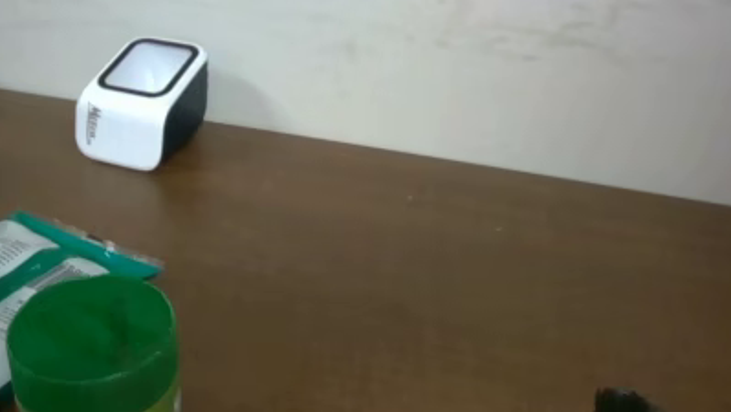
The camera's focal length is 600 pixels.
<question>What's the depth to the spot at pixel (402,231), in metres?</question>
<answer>Its depth is about 0.491 m.</answer>
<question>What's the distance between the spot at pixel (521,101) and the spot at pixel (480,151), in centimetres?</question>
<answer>6.2 cm or so.</answer>
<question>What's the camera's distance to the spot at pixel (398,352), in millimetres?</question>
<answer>Around 366 mm.</answer>
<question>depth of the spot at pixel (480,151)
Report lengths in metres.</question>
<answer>Around 0.622 m.</answer>
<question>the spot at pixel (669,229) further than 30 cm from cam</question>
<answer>Yes</answer>
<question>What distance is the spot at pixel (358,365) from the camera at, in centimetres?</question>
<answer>Close to 35.0 cm.</answer>
